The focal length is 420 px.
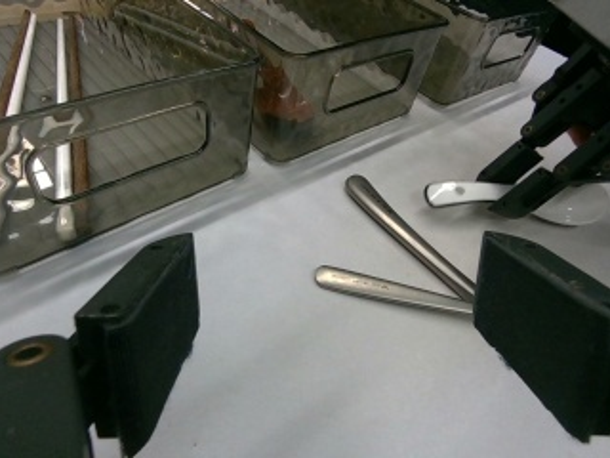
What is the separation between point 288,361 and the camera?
185 millimetres

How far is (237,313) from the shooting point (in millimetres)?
196

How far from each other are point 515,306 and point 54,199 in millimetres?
181

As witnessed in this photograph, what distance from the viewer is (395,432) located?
172 millimetres

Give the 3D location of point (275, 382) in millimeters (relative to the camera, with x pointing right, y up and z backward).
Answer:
(-13, -66, -177)

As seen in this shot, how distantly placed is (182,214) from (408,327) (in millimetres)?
136

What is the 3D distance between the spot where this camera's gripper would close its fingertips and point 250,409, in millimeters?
91

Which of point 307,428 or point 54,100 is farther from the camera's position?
point 54,100

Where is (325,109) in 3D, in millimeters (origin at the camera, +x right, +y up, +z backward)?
(13, 76, -264)

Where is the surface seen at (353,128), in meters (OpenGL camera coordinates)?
(0.036, 0.073, -0.304)

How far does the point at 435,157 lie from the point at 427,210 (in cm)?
6.4

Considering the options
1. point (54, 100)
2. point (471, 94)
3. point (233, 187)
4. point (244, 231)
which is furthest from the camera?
point (471, 94)

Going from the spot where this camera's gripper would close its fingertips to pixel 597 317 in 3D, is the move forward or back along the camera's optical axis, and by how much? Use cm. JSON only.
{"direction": "back", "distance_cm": 4.9}

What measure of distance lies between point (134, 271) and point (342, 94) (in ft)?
0.708

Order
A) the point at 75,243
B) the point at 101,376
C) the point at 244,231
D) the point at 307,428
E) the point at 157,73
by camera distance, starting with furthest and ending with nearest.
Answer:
1. the point at 157,73
2. the point at 244,231
3. the point at 75,243
4. the point at 307,428
5. the point at 101,376

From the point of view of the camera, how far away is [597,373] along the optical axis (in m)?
0.065

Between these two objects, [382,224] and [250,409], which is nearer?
[250,409]

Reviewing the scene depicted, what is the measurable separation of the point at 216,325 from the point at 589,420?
152 mm

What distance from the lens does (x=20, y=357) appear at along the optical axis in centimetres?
6.4

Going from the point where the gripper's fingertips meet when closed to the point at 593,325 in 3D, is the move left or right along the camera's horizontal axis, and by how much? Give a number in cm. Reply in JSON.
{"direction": "right", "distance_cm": 3.6}

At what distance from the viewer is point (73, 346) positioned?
0.069m

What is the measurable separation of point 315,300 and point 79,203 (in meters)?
0.120

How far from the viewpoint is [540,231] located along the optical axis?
10.94 inches

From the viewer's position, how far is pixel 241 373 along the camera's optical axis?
177mm

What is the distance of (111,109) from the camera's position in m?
0.170

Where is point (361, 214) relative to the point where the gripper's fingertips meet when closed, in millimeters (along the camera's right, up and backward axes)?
(25, 16, -145)

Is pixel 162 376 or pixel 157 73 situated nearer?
pixel 162 376
